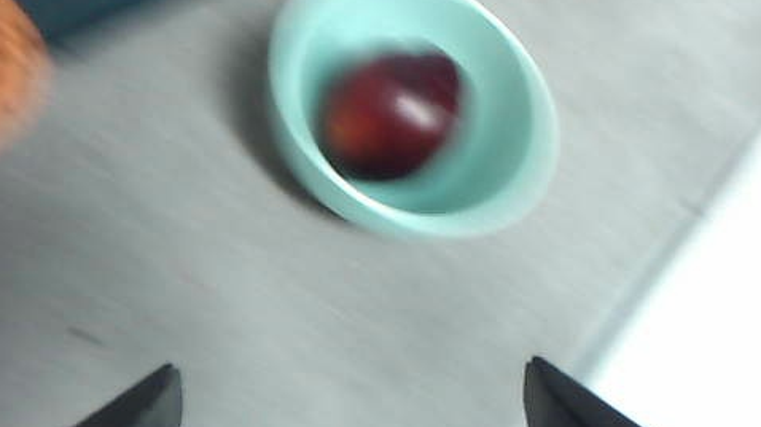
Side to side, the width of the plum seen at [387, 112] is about 6.0 centimeters.
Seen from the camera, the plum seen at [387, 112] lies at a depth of 30.1 centimeters.
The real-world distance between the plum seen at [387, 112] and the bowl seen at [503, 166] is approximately 6.1 centimeters.
